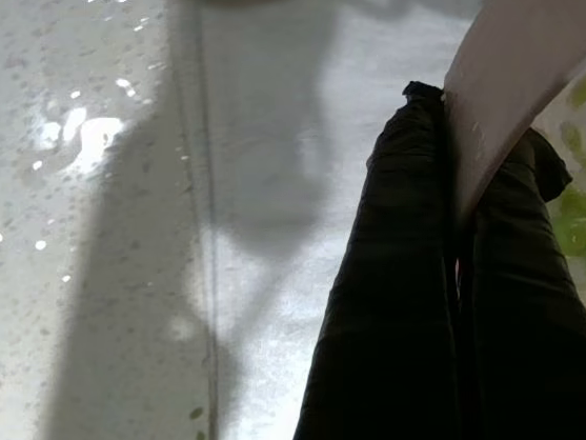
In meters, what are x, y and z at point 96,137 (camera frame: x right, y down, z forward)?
(-0.087, -0.037, 0.315)

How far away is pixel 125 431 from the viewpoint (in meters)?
0.378

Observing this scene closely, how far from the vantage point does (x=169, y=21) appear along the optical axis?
0.300m

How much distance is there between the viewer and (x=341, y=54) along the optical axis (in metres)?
0.321

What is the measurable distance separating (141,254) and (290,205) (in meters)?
0.075

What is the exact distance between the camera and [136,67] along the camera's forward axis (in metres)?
0.306

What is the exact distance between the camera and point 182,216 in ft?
1.107

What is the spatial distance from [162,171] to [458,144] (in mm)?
229

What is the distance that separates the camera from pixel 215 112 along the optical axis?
1.048ft

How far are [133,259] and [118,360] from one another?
56 mm

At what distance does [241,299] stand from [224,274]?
1.7cm

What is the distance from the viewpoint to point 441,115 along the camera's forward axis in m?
0.126

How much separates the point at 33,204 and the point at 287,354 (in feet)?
0.491

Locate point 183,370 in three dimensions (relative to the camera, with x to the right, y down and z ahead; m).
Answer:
(-0.056, 0.077, 0.371)

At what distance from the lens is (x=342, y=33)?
0.317 metres

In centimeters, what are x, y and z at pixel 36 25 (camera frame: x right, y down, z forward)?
(-10.5, -8.1, 29.2)

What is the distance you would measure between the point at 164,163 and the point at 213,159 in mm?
22

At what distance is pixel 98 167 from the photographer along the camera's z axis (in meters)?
0.320
